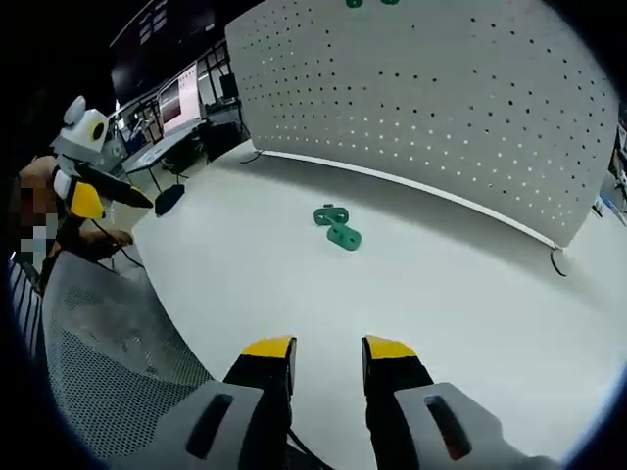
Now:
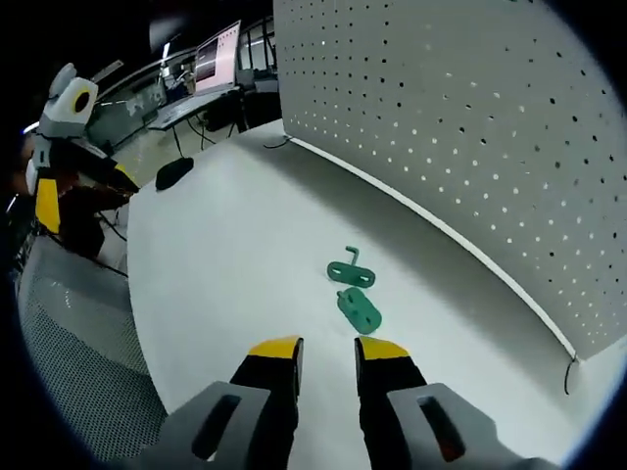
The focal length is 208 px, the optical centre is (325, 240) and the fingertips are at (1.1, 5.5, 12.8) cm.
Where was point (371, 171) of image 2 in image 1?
[339, 158]
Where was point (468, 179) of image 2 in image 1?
[413, 140]
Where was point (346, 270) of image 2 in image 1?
[327, 212]
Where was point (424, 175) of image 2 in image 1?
[381, 149]
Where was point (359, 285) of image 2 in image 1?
[339, 222]
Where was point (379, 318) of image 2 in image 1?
[360, 237]
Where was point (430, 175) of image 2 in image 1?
[386, 147]
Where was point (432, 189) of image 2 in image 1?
[389, 157]
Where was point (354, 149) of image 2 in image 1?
[321, 145]
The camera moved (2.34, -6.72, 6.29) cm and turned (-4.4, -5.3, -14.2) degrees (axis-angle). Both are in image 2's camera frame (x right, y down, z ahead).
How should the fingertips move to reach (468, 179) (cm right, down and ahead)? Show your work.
Match in image 1: (413, 140)
Lens distortion: too large to triangulate
Depth by eye: about 17.5 cm
Right of the camera: about 15.1 cm
Down from the camera: about -6.5 cm
Offset = (right, down, depth) - fingertips = (15.1, -6.5, 17.5) - (1.1, 5.5, 12.8) = (14.0, -12.0, 4.7) cm
Between the fingers? no
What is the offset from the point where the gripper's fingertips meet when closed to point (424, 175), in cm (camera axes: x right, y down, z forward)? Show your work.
Match in image 1: (381, 149)
Lens distortion: too large to triangulate
Depth by eye: about 21.9 cm
Right of the camera: about 11.8 cm
Down from the camera: about -7.8 cm
Offset = (right, down, depth) - fingertips = (11.8, -7.8, 21.9) - (1.1, 5.5, 12.8) = (10.7, -13.3, 9.1) cm
Between the fingers? no
